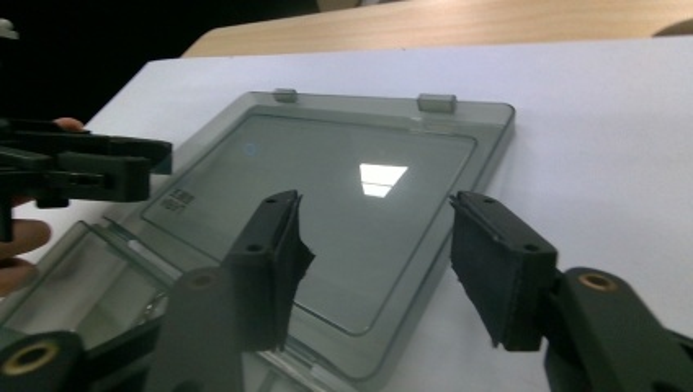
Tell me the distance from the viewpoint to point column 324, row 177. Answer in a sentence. The range from the camera to point column 324, row 177 is 19.8 cm.
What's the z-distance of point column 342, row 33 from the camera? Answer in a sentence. Point column 342, row 33 lies at roughly 34.0 cm from the camera.
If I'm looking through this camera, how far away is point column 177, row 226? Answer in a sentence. The camera is separated from point column 177, row 226 by 23.0 cm.
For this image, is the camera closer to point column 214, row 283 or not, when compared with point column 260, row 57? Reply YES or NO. YES.
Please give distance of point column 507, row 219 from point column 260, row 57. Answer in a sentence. Measured point to point, point column 507, row 219 and point column 260, row 57 are 30.2 cm apart.
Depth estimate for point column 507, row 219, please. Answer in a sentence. In camera coordinates, point column 507, row 219 has a depth of 8.4 cm.
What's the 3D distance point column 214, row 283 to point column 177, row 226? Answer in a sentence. Going straight from point column 214, row 283 to point column 177, row 226 covers 18.4 cm.
